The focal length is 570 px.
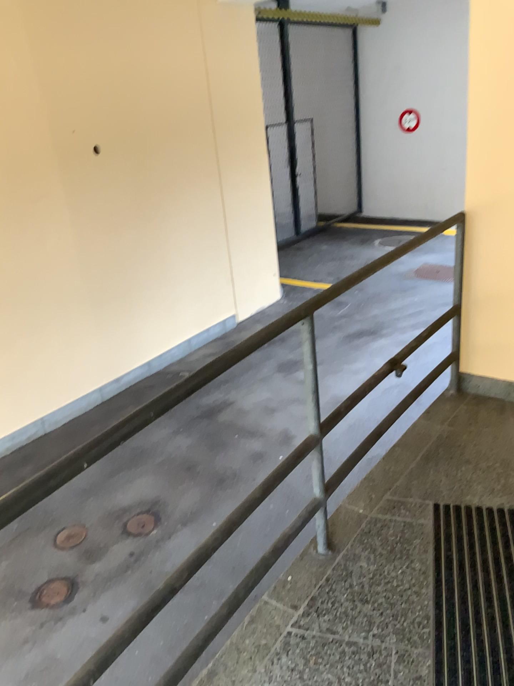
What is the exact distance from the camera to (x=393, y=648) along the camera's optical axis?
5.41 ft

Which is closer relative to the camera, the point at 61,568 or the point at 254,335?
the point at 254,335

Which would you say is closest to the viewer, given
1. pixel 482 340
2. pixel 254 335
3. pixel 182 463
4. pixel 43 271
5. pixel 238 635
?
pixel 254 335

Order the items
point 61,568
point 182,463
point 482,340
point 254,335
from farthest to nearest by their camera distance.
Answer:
1. point 182,463
2. point 61,568
3. point 482,340
4. point 254,335

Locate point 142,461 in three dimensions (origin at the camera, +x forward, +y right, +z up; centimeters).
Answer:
(417, -83, -92)

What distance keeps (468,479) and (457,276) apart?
41.5 inches

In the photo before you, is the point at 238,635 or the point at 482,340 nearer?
the point at 238,635

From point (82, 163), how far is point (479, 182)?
3.34 metres

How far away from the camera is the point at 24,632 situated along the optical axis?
2.90m

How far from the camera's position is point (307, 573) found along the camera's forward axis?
6.33ft

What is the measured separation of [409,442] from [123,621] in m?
1.48

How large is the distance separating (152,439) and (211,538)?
303 centimetres

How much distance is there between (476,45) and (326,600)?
2.34m

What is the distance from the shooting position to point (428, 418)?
2.82 metres

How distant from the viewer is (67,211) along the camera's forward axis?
4719 mm

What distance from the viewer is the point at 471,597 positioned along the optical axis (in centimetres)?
178

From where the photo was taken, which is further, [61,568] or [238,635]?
[61,568]

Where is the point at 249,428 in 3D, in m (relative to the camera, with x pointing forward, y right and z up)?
(4.54, -0.05, -0.74)

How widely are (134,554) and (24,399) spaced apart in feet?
6.08

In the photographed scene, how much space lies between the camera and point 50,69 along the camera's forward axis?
4.40 metres

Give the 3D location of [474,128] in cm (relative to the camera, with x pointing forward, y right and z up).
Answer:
(258, 99, 93)

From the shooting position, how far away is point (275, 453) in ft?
13.8

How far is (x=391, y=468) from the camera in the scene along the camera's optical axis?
2.42m
